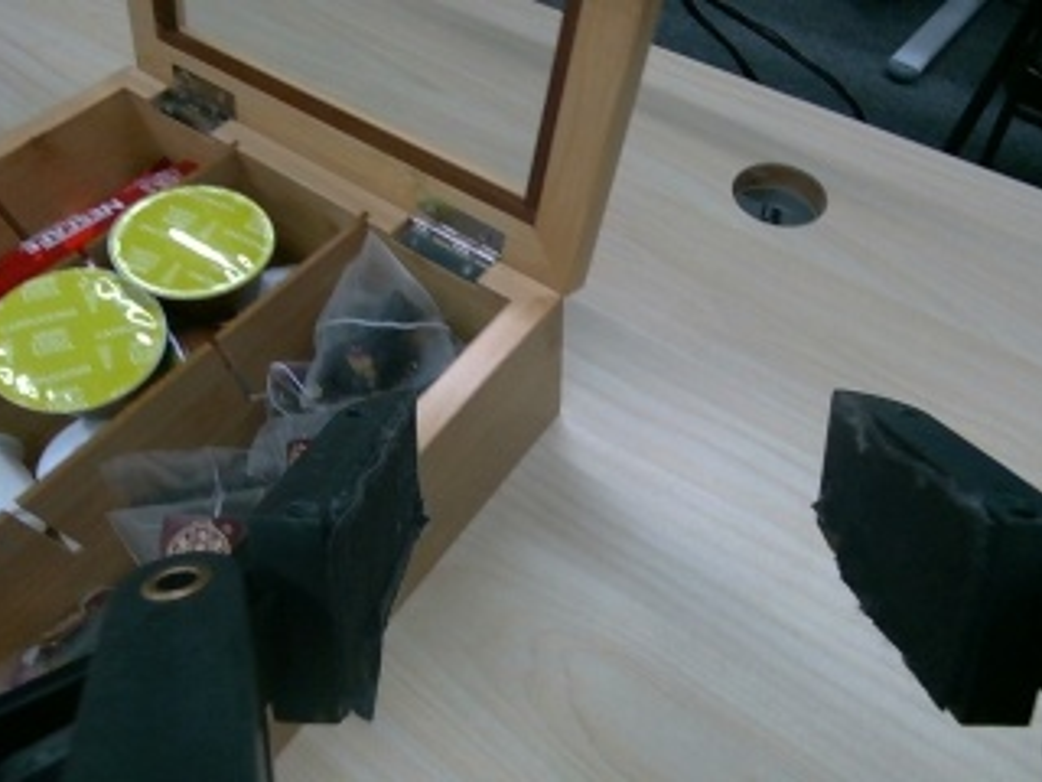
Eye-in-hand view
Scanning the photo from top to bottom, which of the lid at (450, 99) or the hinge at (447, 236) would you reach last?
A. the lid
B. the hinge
B
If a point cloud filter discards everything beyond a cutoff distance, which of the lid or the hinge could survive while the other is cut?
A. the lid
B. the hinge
B
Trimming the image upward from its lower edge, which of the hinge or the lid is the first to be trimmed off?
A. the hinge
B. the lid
A
